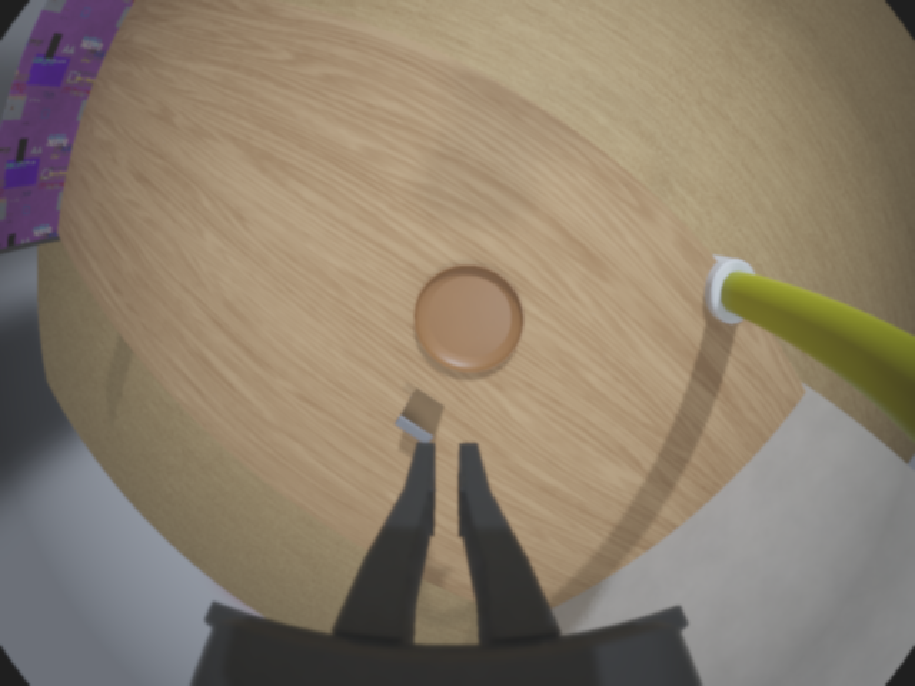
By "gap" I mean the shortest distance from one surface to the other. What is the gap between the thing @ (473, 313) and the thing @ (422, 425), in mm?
59 mm
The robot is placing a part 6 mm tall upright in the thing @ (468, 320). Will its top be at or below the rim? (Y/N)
Y
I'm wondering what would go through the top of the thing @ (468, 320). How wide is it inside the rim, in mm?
137 mm
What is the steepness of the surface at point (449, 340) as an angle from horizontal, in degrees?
0 degrees
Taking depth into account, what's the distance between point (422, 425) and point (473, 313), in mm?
155 mm
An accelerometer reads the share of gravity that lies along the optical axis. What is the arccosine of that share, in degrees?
20 degrees
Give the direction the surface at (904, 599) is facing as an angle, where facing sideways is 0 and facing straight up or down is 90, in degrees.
0 degrees
